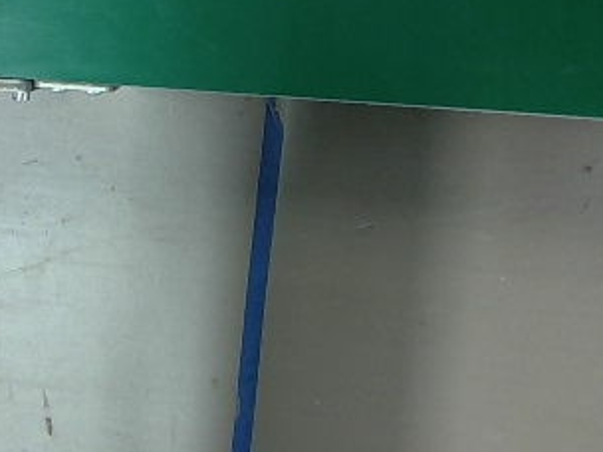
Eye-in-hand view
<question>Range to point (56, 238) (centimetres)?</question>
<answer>46.1</answer>
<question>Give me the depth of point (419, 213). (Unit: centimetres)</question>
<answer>47.7</answer>
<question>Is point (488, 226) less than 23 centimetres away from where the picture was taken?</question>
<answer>No</answer>
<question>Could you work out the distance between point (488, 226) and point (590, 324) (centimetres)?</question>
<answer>7.6</answer>
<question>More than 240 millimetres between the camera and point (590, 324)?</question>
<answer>Yes</answer>
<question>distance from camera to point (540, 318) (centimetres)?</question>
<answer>49.6</answer>
